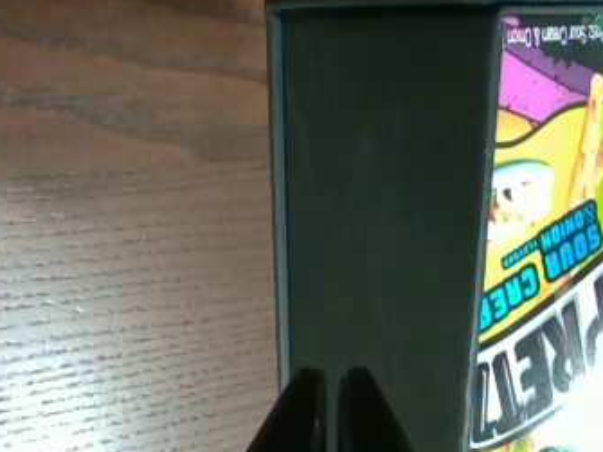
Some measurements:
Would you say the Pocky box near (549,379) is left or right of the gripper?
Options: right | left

right

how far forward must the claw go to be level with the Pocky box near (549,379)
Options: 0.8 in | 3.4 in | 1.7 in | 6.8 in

1.7 in

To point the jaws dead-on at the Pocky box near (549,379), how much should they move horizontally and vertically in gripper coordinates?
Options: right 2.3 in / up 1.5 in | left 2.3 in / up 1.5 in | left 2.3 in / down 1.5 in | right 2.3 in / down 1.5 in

right 2.3 in / down 1.5 in

